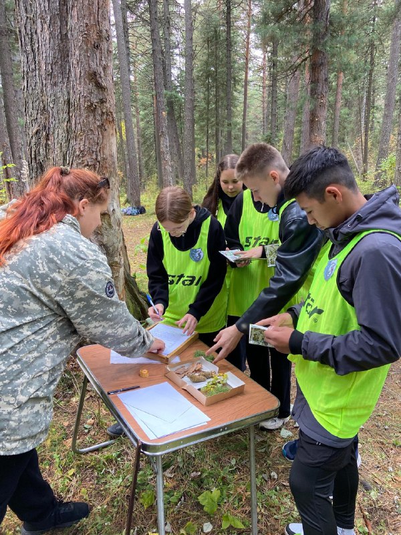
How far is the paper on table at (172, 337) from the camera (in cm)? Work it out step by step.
Endpoints: (162, 352), (196, 333)
Real size ≈ 27.1 cm
Size in the image = √((196 − 162)² + (352 − 333)²) = 39 px
Focal length ≈ 340 px
Distance = focal length × real size ÷ size in the image = 340 × 27.1 ÷ 39 = 236.3 cm
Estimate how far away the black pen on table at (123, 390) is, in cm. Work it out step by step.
Endpoints: (107, 394), (139, 386)
Real size ≈ 17.0 cm
Size in the image = √((139 − 107)² + (394 − 386)²) = 33 px
Distance = focal length × real size ÷ size in the image = 340 × 17.0 ÷ 33 = 175.2 cm
